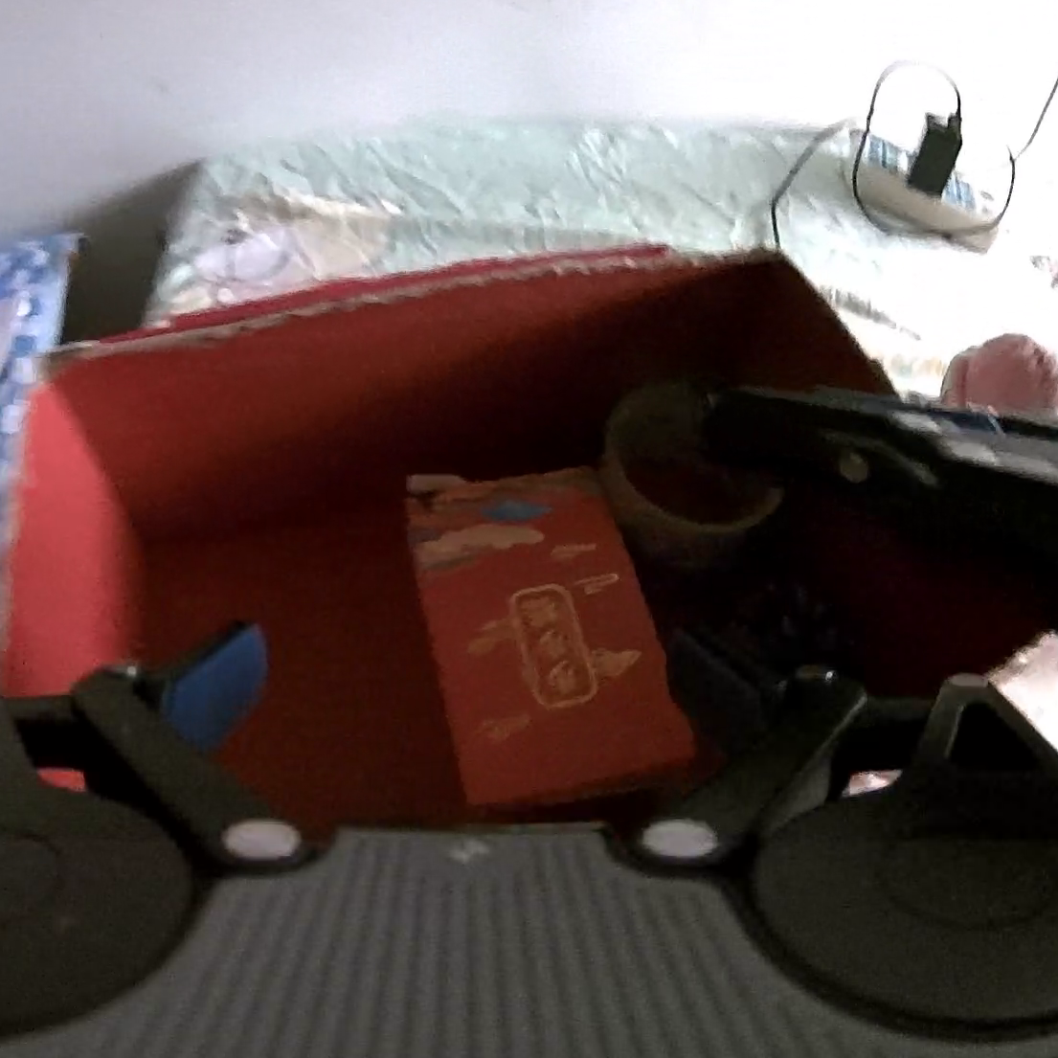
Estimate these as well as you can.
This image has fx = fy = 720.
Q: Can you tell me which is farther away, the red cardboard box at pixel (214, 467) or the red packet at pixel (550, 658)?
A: red cardboard box
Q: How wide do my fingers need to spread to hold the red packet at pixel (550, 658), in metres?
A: 0.079
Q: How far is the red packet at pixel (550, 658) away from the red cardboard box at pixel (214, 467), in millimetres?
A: 153
